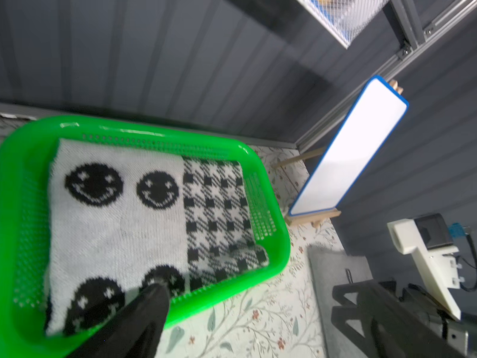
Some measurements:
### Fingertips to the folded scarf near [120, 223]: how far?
26.5 cm.

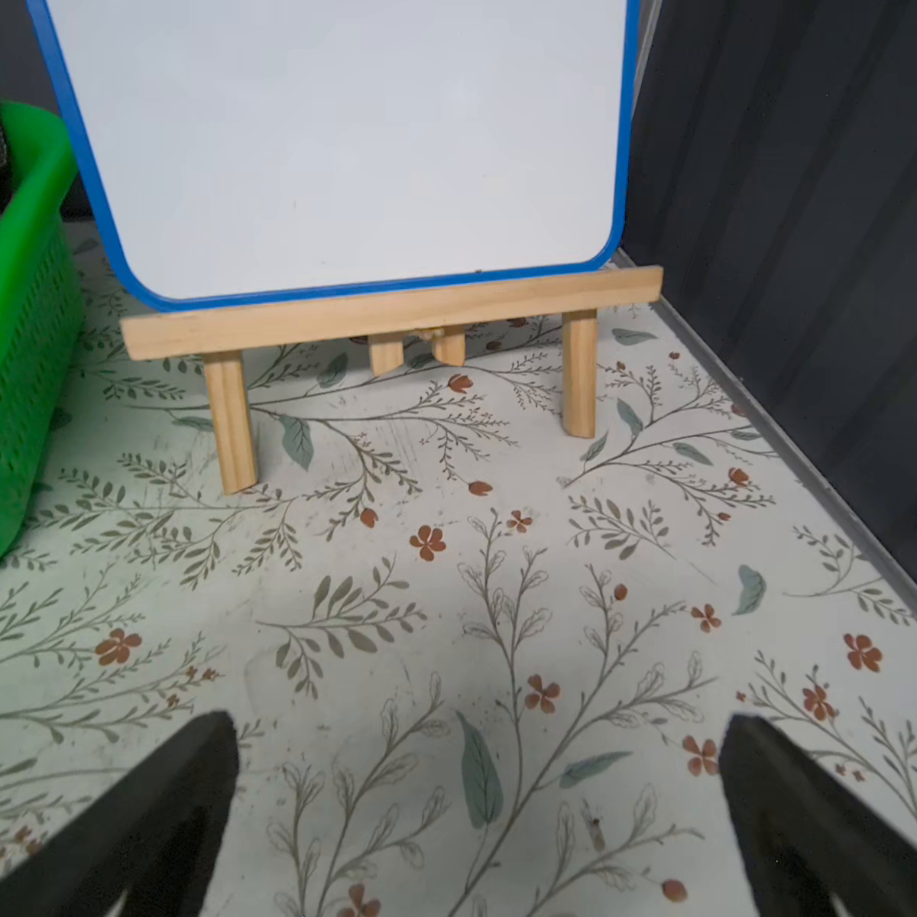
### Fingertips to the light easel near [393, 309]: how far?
16.2 cm.

